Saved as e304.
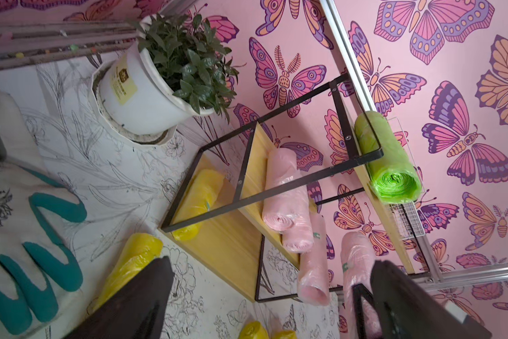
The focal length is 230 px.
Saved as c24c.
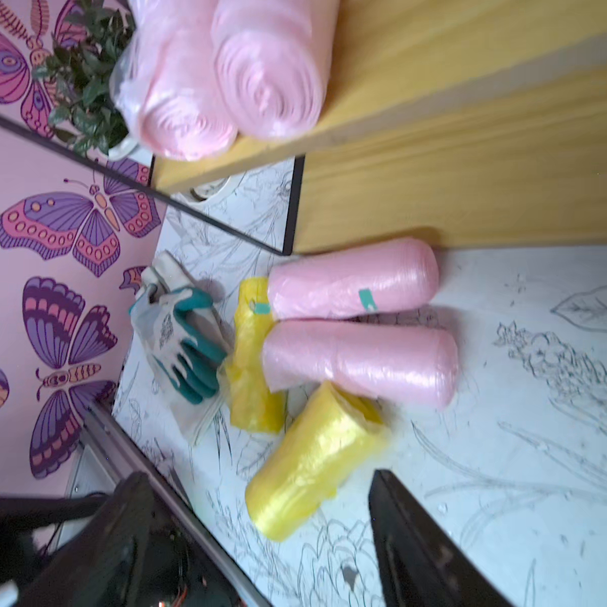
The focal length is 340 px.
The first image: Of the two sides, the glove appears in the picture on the left.
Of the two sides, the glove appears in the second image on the left.
